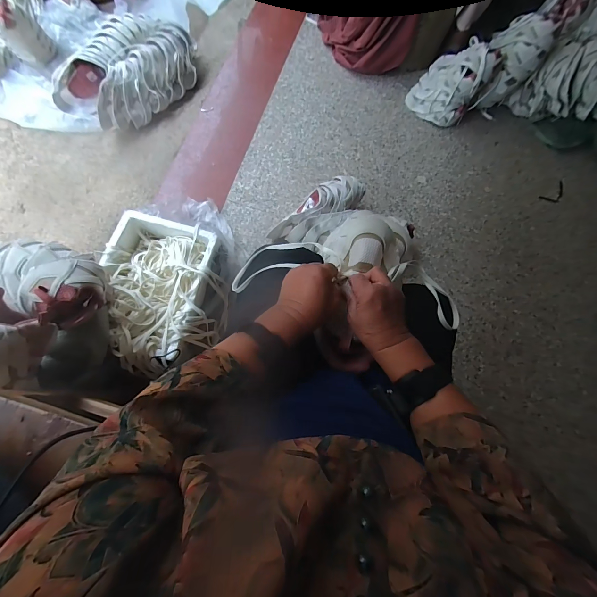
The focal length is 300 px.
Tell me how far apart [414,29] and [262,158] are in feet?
2.544

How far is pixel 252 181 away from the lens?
1.034 m

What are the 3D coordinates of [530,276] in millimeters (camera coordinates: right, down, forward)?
(808, -78, 1029)

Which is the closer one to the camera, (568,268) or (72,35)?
(568,268)

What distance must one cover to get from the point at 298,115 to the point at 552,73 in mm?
948

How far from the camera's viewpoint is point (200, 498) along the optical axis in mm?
185

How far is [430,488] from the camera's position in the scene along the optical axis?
226mm

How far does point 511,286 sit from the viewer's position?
1.003m

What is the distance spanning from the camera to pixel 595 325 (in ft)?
3.317

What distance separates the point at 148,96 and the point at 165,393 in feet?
3.954

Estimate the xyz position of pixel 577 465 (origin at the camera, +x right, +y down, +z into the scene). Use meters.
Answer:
(0.881, 0.528, 0.932)

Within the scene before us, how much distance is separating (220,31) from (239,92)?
383 millimetres

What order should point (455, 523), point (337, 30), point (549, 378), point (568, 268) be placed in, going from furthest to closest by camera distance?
1. point (337, 30)
2. point (568, 268)
3. point (549, 378)
4. point (455, 523)

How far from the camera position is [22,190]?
3.405 feet

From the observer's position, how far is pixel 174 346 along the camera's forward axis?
70.0 centimetres

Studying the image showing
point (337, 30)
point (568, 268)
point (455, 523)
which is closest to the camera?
point (455, 523)

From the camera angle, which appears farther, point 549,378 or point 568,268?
point 568,268

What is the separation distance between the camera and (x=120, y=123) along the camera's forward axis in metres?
1.037

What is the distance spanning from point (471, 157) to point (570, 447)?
1.072m

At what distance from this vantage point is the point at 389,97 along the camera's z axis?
122.3 cm

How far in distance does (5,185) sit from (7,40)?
21.90 inches

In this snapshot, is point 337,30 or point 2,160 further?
point 337,30

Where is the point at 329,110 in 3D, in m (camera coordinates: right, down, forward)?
(0.124, -0.744, 1.169)
